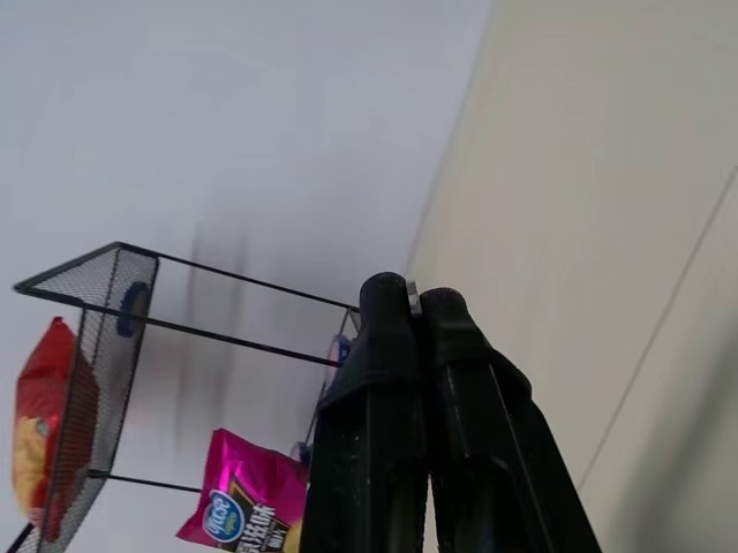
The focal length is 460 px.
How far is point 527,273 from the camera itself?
32.1cm

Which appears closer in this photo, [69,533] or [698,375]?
[698,375]

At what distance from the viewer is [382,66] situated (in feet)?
1.693

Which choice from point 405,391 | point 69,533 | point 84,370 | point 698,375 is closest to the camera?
point 405,391

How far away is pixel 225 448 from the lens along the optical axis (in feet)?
1.426

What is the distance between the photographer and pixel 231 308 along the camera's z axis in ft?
1.866

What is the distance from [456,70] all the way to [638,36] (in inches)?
10.92

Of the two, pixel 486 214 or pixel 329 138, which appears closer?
pixel 486 214

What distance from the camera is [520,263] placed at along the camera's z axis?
33.3cm

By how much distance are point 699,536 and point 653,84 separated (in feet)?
0.730

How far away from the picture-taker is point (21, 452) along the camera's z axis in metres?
0.396

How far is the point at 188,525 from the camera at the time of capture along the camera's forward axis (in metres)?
0.461

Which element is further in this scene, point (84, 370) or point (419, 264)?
point (419, 264)

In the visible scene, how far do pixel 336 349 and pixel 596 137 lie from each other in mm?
300

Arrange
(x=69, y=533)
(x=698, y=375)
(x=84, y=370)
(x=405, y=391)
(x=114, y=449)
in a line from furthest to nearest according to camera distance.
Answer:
1. (x=114, y=449)
2. (x=69, y=533)
3. (x=84, y=370)
4. (x=698, y=375)
5. (x=405, y=391)

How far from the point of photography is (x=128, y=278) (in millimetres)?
460

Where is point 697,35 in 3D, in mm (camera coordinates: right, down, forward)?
(170, -124, 231)

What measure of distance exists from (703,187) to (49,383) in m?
0.507

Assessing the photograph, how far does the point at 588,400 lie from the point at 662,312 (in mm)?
60

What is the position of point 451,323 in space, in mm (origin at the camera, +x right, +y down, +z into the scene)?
(15, 8, 80)

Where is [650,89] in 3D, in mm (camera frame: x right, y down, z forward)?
(160, -105, 252)

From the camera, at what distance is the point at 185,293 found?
21.90 inches

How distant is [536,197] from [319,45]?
313 mm
